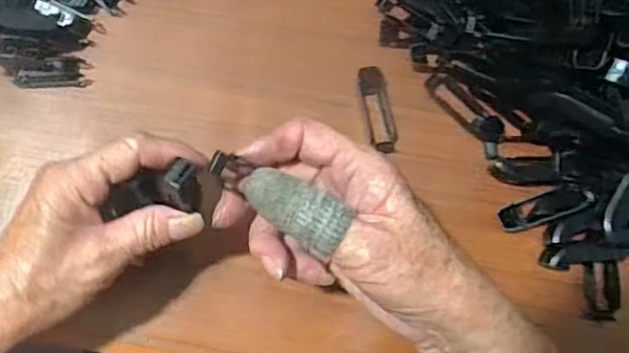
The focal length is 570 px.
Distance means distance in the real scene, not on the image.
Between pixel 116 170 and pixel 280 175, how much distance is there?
79 millimetres

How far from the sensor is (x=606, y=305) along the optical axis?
1.333ft

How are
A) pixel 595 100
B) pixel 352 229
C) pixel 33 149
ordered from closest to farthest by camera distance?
pixel 352 229 < pixel 33 149 < pixel 595 100

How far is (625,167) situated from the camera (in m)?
0.390

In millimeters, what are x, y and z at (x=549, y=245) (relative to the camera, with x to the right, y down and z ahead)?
(139, 40, 402)

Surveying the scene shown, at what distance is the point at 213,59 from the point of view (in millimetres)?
398

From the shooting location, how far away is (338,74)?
0.401 meters

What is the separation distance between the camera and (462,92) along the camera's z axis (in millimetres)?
416

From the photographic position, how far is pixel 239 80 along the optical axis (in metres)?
0.400

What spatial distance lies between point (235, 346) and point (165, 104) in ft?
0.538

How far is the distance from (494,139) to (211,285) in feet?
0.687

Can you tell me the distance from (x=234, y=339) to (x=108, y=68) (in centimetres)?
19.5

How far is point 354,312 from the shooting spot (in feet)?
1.199

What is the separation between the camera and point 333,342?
14.25 inches

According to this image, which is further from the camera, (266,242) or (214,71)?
(214,71)

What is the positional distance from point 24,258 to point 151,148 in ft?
0.259

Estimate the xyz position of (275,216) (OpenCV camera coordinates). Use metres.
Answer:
(-0.019, 0.018, 0.265)

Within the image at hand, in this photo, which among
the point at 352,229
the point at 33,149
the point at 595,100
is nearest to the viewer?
the point at 352,229

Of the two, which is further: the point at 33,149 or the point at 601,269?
the point at 601,269

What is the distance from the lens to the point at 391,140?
15.53 inches

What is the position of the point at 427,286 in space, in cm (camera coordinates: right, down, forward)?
(4.5, 4.6, 26.6)

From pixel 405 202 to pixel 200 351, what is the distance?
0.525 ft

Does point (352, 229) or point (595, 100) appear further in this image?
point (595, 100)
